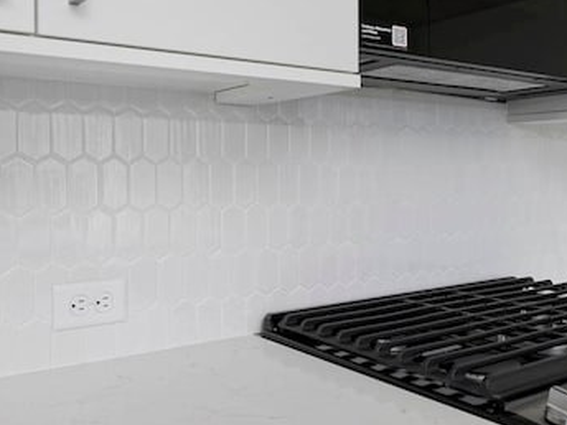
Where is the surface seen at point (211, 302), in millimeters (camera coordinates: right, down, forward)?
(-135, 173, 1327)

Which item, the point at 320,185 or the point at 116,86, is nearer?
the point at 116,86

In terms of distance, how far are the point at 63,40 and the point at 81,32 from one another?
23 mm

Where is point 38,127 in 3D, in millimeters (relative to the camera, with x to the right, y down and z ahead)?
(-399, -140, 1158)

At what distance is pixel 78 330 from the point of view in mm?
1201

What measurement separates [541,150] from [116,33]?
4.54 ft

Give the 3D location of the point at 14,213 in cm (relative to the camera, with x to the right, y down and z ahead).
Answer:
(-43, 0, 114)

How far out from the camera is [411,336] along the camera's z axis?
1166 millimetres

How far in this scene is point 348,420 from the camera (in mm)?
895

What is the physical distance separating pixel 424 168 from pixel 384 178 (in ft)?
0.43

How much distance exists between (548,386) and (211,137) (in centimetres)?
75

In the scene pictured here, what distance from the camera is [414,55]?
115cm

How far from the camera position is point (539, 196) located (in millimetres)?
1868

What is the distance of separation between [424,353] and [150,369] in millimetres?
458

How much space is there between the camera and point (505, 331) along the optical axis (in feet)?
3.93

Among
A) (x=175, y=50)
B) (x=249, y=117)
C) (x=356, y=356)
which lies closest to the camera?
(x=175, y=50)

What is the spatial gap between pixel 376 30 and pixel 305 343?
580 millimetres

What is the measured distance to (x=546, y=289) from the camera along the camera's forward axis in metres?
1.64

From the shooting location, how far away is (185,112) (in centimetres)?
129

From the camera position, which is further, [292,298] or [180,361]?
[292,298]

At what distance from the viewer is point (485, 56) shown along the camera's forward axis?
124 centimetres

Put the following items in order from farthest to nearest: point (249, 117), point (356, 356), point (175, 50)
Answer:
point (249, 117), point (356, 356), point (175, 50)

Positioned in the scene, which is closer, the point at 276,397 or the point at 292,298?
the point at 276,397
